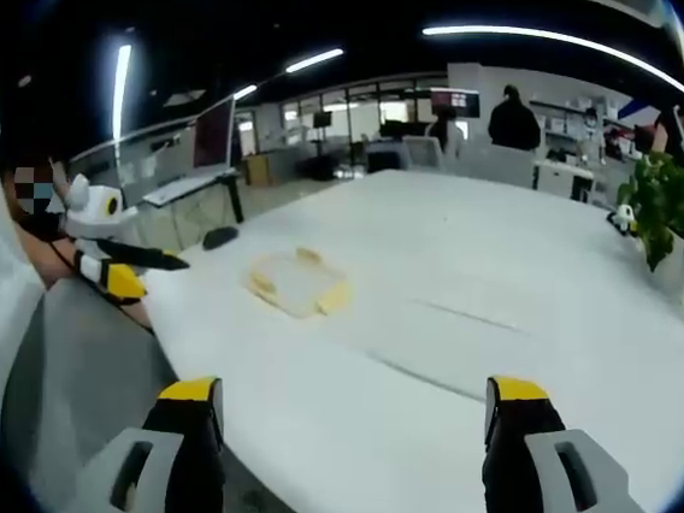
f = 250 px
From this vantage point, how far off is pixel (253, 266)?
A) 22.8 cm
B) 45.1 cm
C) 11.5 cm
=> B) 45.1 cm
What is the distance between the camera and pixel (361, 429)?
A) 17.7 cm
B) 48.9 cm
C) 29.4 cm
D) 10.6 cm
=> A) 17.7 cm
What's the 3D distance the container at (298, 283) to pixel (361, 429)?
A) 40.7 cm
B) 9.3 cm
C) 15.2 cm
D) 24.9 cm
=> D) 24.9 cm
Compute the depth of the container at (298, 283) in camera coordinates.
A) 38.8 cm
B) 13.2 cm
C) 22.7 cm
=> A) 38.8 cm
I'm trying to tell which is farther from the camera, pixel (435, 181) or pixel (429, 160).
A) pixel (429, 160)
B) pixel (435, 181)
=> A) pixel (429, 160)
